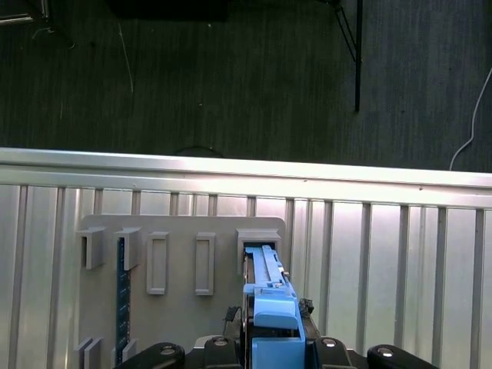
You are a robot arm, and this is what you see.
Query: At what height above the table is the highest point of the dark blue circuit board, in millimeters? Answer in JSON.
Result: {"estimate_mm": 28}
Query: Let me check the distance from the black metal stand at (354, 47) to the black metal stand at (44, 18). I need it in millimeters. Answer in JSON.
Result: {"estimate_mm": 1022}
